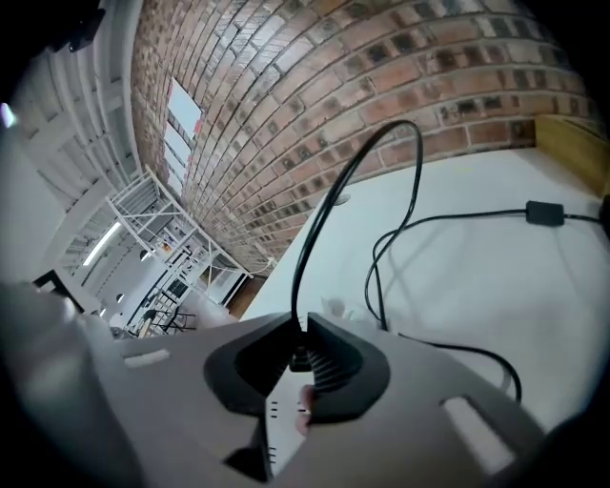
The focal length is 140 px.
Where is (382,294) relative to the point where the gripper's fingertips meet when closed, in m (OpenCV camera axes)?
(0.098, 0.007, 0.044)

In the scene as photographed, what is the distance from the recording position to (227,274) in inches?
83.78

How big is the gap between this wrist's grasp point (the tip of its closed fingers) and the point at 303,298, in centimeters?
11.1

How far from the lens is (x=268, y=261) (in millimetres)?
1263

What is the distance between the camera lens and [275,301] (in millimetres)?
239

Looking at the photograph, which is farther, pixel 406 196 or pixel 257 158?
pixel 257 158

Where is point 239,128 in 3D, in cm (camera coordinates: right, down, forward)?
(-24.5, -43.3, 43.3)

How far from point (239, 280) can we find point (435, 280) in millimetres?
2070

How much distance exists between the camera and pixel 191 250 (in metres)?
2.674

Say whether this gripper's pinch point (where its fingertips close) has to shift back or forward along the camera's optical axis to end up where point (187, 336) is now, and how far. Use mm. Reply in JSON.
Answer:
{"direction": "back", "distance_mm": 52}

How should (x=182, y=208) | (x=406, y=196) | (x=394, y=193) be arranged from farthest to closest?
(x=182, y=208)
(x=394, y=193)
(x=406, y=196)

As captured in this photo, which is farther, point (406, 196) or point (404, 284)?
point (406, 196)

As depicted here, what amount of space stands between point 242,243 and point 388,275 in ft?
4.177

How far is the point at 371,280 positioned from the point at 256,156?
0.584m

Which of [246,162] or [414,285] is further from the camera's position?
[246,162]

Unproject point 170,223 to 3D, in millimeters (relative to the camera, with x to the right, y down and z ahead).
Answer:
(-2256, -322, 1893)

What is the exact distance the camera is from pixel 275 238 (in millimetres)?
906

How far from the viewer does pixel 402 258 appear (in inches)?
6.52

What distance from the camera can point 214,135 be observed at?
1.633 feet

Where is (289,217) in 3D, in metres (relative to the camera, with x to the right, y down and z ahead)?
(-0.074, -0.122, 0.696)

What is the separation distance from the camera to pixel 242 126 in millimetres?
422

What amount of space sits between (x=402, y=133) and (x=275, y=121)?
36.8cm

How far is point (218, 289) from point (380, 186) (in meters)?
2.305

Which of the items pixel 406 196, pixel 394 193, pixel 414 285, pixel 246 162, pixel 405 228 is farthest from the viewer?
pixel 246 162

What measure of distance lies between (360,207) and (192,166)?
1.052 meters

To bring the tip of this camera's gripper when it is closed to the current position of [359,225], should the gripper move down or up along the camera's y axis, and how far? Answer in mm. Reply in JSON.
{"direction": "up", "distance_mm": 86}

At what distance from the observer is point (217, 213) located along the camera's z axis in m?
1.059
